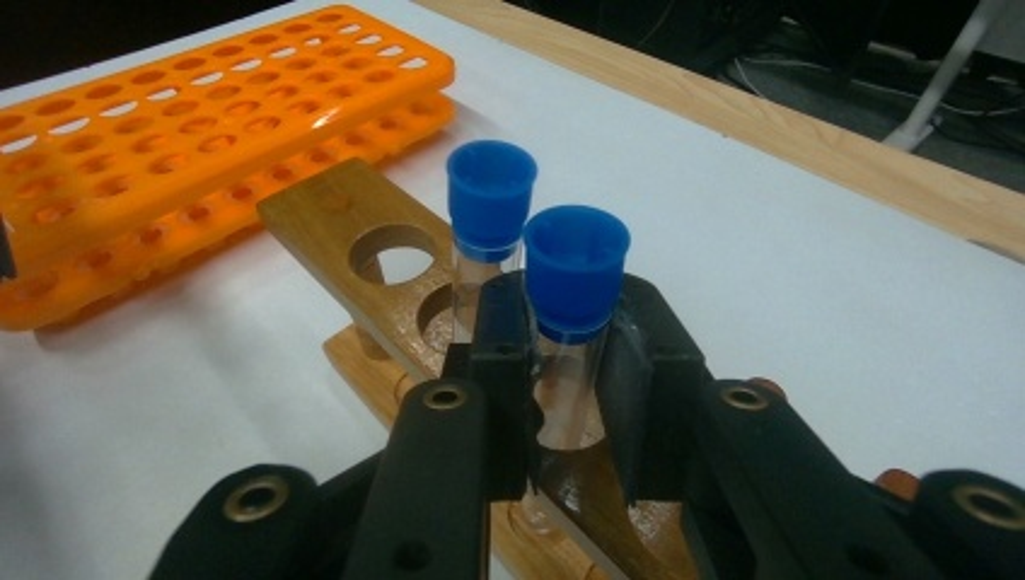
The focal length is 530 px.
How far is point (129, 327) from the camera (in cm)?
23.0
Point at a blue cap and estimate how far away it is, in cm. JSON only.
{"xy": [574, 235], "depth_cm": 7.5}
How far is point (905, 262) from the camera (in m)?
0.249
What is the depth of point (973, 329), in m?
0.222
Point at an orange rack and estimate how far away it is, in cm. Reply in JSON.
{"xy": [148, 153], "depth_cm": 23.5}
